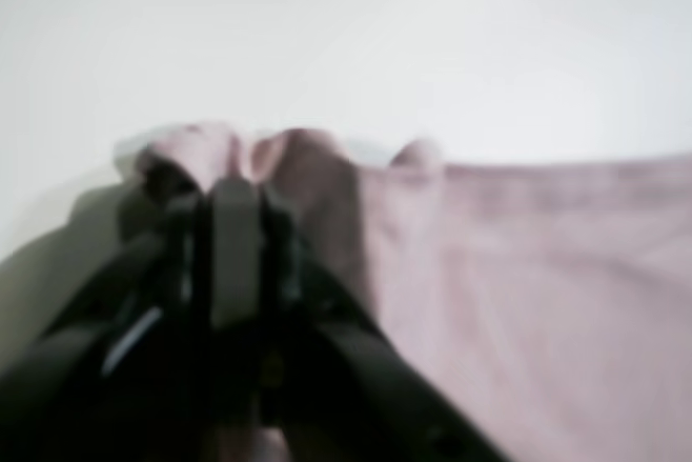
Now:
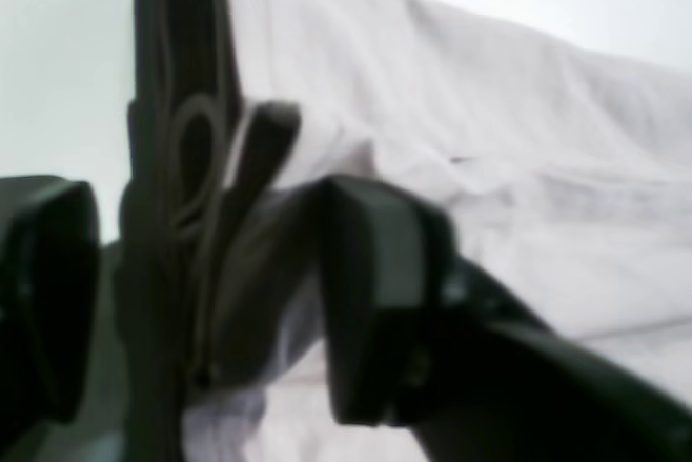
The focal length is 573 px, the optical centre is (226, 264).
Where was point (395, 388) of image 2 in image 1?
on the gripper
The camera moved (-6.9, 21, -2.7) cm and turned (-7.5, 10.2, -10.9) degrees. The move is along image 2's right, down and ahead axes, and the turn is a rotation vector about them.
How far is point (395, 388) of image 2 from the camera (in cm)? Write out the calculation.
Match in image 1: it moves with the camera, so can't triangulate
Estimated depth ≈ 8.7 cm
